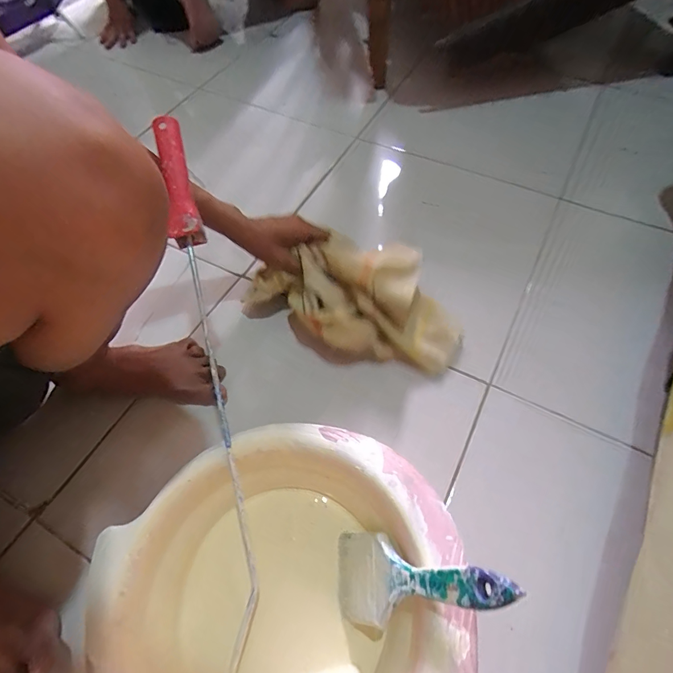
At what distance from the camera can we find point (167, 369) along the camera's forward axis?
20.08 inches

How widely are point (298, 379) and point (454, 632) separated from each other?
13.86 inches

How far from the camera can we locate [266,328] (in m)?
0.578

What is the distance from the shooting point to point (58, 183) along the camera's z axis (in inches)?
6.80

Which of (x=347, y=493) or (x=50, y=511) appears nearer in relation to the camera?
(x=347, y=493)

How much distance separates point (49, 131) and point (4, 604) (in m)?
0.445

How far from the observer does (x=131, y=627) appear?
13.03 inches

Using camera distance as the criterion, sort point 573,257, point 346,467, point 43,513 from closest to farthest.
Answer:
point 346,467 < point 43,513 < point 573,257

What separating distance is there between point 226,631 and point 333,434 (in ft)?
0.700

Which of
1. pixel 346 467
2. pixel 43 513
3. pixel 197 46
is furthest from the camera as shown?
pixel 197 46

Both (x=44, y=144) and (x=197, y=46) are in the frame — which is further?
(x=197, y=46)

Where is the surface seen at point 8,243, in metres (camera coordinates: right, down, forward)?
(-0.147, -0.042, 0.180)

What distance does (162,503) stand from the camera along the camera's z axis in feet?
1.186

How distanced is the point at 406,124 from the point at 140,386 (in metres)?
0.709

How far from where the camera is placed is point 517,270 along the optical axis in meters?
1.027

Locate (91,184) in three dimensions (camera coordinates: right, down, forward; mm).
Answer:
(-108, -67, 177)

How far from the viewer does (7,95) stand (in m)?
0.166

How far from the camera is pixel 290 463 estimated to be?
1.322ft

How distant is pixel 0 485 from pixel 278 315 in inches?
14.87

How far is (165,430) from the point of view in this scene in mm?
500

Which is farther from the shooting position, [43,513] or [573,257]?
[573,257]

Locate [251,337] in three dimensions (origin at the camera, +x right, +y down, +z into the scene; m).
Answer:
(-0.122, 0.001, 0.582)

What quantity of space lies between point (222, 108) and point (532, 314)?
102.2cm
